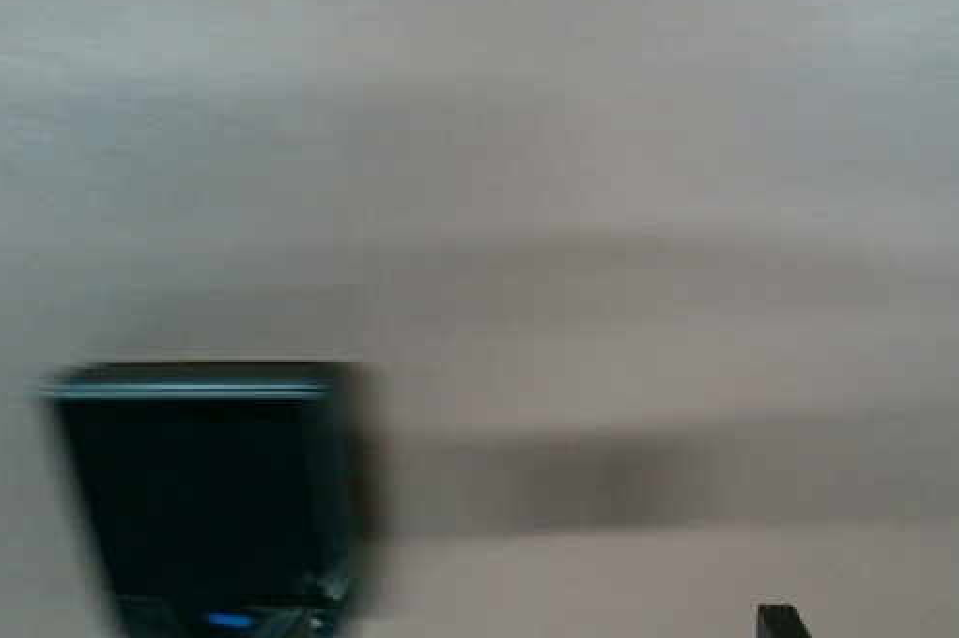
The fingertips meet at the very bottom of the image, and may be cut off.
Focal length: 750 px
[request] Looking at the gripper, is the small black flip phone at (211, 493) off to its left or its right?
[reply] left
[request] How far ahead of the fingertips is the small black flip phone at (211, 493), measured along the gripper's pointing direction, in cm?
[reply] 4.0
